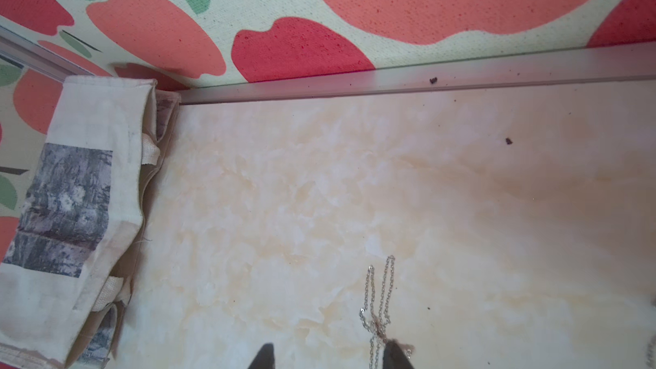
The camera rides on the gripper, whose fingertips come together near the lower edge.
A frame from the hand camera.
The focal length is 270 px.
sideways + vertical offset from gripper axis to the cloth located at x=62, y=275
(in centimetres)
33.6 cm to the left, 14.1 cm down
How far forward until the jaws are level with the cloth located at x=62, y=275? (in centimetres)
20.7 cm
